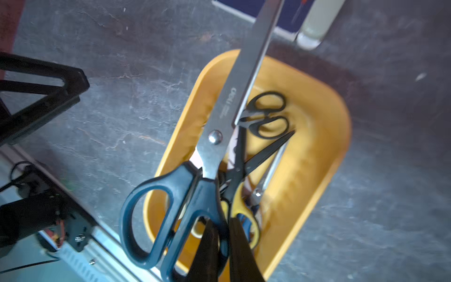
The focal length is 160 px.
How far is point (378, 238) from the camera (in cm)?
19.8
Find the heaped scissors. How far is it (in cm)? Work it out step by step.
Position in the image: (252, 111)
Edges: (256, 135), (281, 94)
Size in the image = √((281 - 256)² + (135 - 94)²) = 48 px
Physical size ≈ 6.1 cm
Depth = focal length × physical size / size in the image = 160 × 6.1 / 48 = 20.3 cm
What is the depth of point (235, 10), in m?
0.22
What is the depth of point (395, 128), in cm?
18.8
